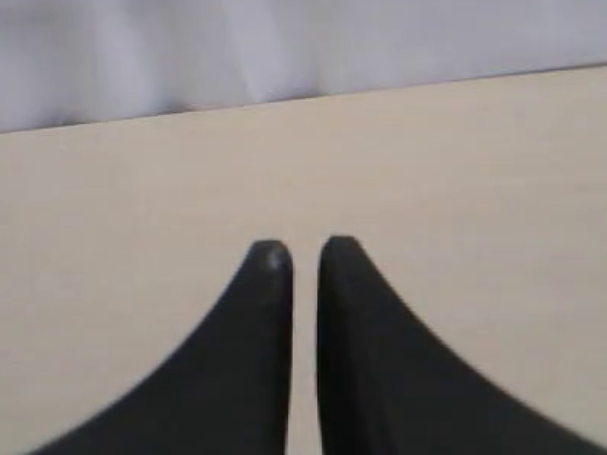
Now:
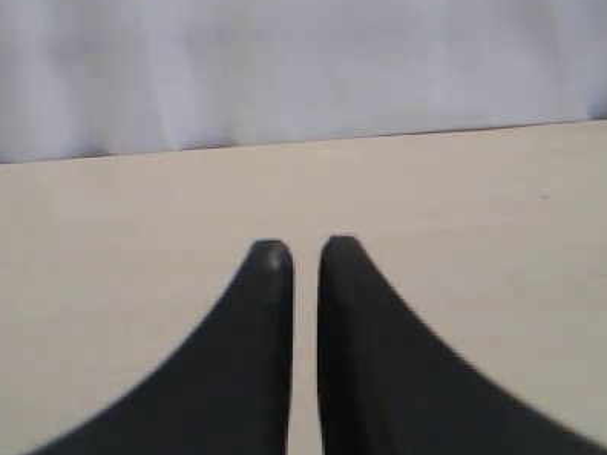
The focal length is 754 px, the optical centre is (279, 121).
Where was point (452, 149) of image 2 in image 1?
[568, 91]
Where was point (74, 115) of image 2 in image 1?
[151, 71]
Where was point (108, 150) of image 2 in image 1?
[189, 105]
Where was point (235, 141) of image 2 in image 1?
[322, 91]
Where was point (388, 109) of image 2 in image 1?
[492, 49]
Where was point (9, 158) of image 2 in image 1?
[90, 117]
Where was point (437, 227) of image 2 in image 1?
[555, 186]
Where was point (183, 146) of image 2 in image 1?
[266, 98]
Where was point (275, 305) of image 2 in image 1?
on the gripper
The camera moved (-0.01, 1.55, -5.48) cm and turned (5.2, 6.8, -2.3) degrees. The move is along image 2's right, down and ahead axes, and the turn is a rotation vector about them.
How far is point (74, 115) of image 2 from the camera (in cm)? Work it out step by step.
Match in image 1: (151, 71)
Lens distortion: small
With the camera's turn undone = (151, 71) rotated by (-5.2, -6.8, 2.3) degrees = (58, 132)
Shift in y = 132 − 115 = 17 px
Pixels from centre = 132 − 121 = 11 px
Depth = (focal length × move down − pixels from centre × move ahead) / shift = (754 × 1.55 − 11 × (-5.48)) / 17 = (1168.7 − (-60.28)) / 17 = 1228.98 / 17 = 72.3 cm
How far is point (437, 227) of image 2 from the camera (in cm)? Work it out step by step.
Match in image 1: (555, 186)
Lens distortion: small
With the camera's turn undone = (555, 186) rotated by (-5.2, -6.8, 2.3) degrees = (456, 261)
Shift in y = 261 − 227 = 34 px
Pixels from centre = 261 − 121 = 140 px
Depth = (focal length × move down − pixels from centre × move ahead) / shift = (754 × 1.55 − 140 × (-5.48)) / 34 = (1168.7 − (-767.2)) / 34 = 1935.9 / 34 = 56.9 cm
